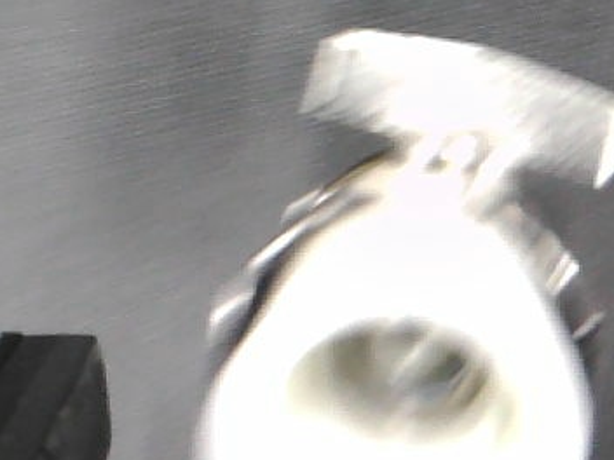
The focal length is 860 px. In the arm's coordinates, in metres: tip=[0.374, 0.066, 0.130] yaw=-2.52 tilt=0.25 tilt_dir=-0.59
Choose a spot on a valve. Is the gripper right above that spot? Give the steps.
Valve: pixel (405, 384)
Going straight down, the gripper lands at: (410, 343)
Offset right in the image ≈ -0.004 m
Offset up in the image ≈ -0.026 m
Image right, in the arm's axes = (cos(yaw), sin(yaw)) = (cos(-2.52), sin(-2.52)) = (-0.813, -0.582)
Image up, in the arm's axes = (-sin(yaw), cos(yaw)) = (0.582, -0.813)
Move = offset right × image right + offset up × image up = -0.004 × (-0.813, -0.582) + (-0.026) × (0.582, -0.813) = (-0.012, 0.023) m
New position = tip + move = (0.374, 0.066) + (-0.012, 0.023) = (0.362, 0.089) m
Length of the move = √((-0.012)² + 0.023²) = 0.026 m
Lined up (within 0.02 m)? 0.026 ≥ 0.02, so no
